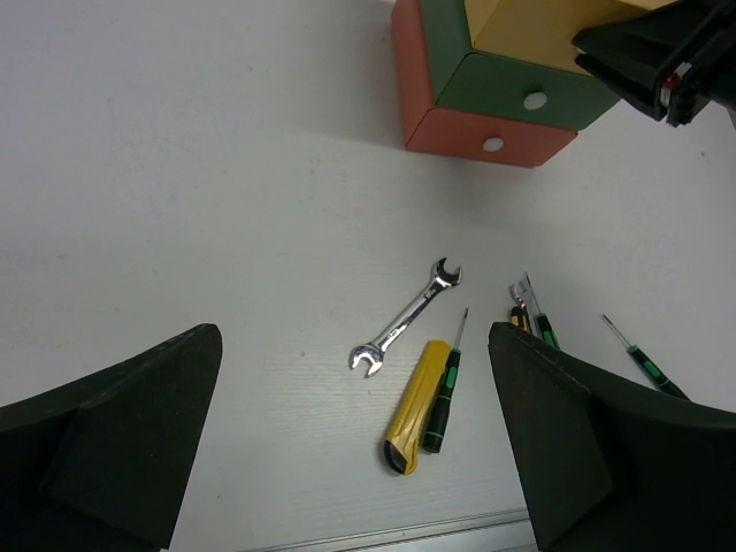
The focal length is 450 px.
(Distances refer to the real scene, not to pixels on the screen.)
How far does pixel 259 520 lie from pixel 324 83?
1.395 ft

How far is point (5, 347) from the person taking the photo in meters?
0.32

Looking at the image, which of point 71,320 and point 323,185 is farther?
point 323,185

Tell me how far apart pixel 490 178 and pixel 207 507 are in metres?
0.43

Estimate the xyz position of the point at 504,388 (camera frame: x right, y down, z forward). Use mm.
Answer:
(40, 32, 136)

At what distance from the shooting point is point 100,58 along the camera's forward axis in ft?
1.35

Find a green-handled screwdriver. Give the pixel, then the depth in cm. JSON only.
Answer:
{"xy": [443, 391], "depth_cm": 40.5}

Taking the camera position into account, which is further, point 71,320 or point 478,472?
point 478,472

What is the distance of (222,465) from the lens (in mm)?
339

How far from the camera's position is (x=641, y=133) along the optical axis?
2.113ft

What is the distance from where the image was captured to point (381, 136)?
489 mm

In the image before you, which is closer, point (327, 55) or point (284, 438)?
point (284, 438)

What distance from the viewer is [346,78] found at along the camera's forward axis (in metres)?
0.50

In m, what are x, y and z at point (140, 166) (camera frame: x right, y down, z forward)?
(-0.202, -0.102, 0.392)

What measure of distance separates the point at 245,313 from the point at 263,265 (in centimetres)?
4.7

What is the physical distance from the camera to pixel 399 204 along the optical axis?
0.47 metres

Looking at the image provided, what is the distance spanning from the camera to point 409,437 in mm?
379

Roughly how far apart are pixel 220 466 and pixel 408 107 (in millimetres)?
393
